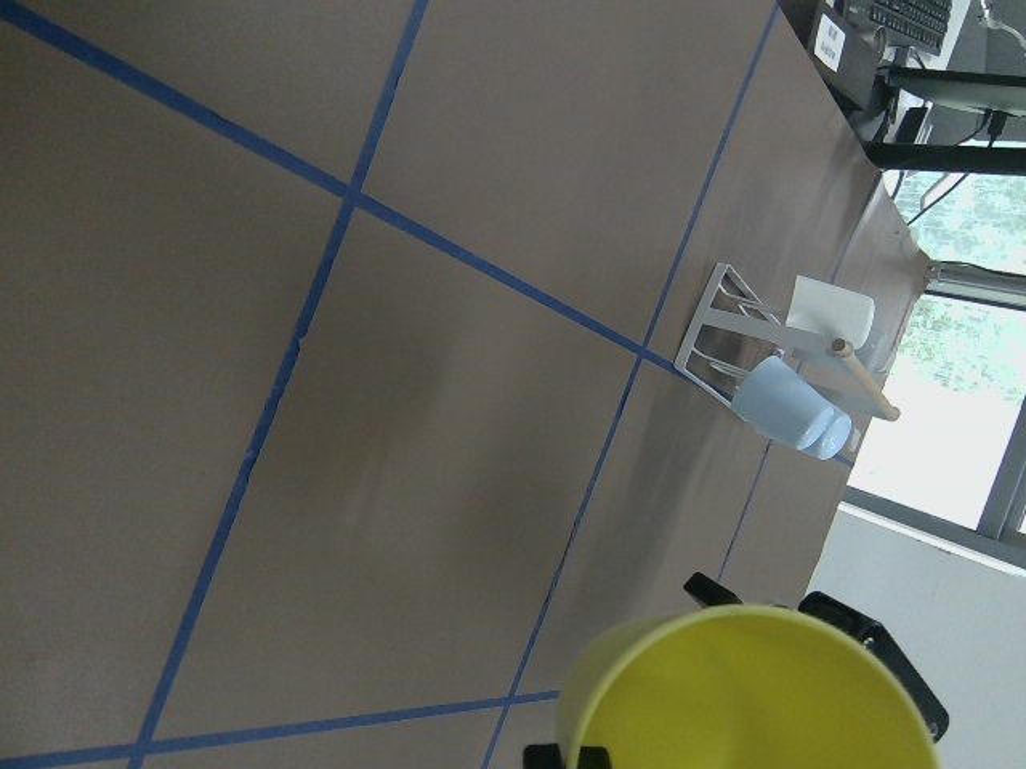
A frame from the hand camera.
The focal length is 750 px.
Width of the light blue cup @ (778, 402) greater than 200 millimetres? Nope
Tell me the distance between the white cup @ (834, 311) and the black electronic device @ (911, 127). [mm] Best guess: 761 millimetres.
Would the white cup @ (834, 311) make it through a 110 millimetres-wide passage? Yep
